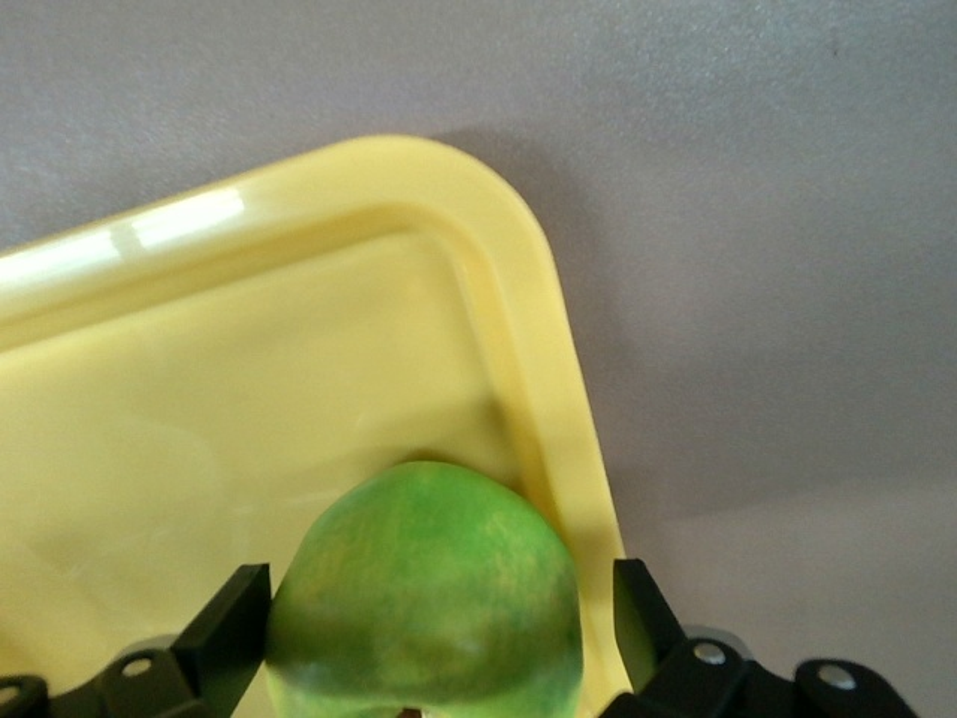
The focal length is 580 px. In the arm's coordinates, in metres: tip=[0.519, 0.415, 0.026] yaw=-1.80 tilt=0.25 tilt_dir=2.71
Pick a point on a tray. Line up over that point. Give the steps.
Tray: at (228, 350)
Going straight down, the gripper lands at: (451, 518)
Gap right in the image ≈ -0.059 m
Gap up in the image ≈ 0.062 m
Image right, in the arm's axes = (cos(yaw), sin(yaw)) = (cos(-1.80), sin(-1.80)) = (-0.227, -0.974)
Image up, in the arm's axes = (-sin(yaw), cos(yaw)) = (0.974, -0.227)
Move = gap right × image right + gap up × image up = -0.059 × (-0.227, -0.974) + 0.062 × (0.974, -0.227) = (0.074, 0.043) m
Goal = tip + move = (0.519, 0.415) + (0.074, 0.043) = (0.593, 0.458) m
Length of the move = √(0.074² + 0.043²) = 0.086 m
Lined up before the move (within 0.02 m)? 0.086 ≥ 0.02, so no
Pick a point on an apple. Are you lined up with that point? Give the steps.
Apple: at (426, 597)
Going straight down, the gripper lands at: (451, 518)
Gap right in the image ≈ 0.001 m
Gap up in the image ≈ 0.026 m (as if seen from straight overhead; perspective puts the point's pixel below the landing spot)
Image right, in the arm's axes = (cos(yaw), sin(yaw)) = (cos(-1.80), sin(-1.80)) = (-0.227, -0.974)
Image up, in the arm's axes = (-sin(yaw), cos(yaw)) = (0.974, -0.227)
Move = gap right × image right + gap up × image up = 0.001 × (-0.227, -0.974) + 0.026 × (0.974, -0.227) = (0.025, -0.007) m
Goal = tip + move = (0.519, 0.415) + (0.025, -0.007) = (0.544, 0.408) m
Length of the move = √(0.025² + (-0.007)²) = 0.026 m
Lined up (within 0.02 m)? 0.026 ≥ 0.02, so no
